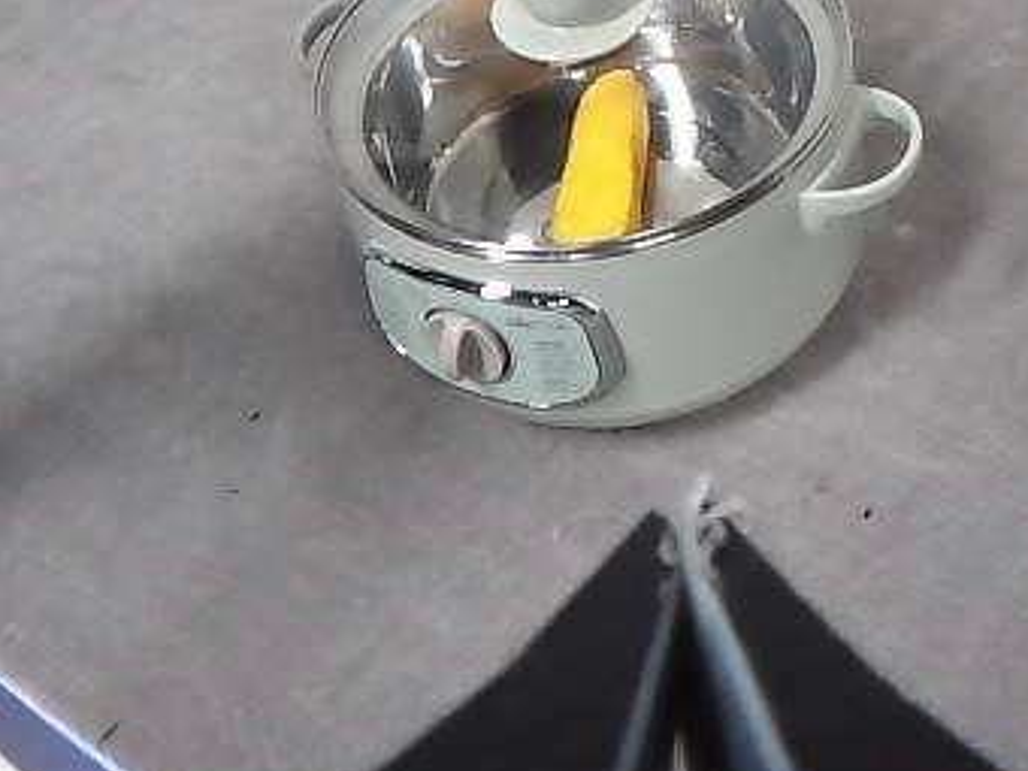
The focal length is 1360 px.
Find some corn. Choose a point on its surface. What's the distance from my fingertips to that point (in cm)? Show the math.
Where the fingertips would meet: at (709, 607), depth ≈ 12.3 cm
Corn: at (606, 158), depth ≈ 63.8 cm
Forward = object depth − fingertip depth = 63.8 − 12.3 = 51.5 cm
Right of the fingertips ≈ -4.4 cm
Down from the fingertips ≈ -8.7 cm
Distance = √(forward² + right² + down²) = √(51.5² + (-4.4)² + (-8.7)²) = 52.4 cm
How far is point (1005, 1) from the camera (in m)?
0.80
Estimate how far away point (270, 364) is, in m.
0.68
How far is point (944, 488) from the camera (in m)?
0.59
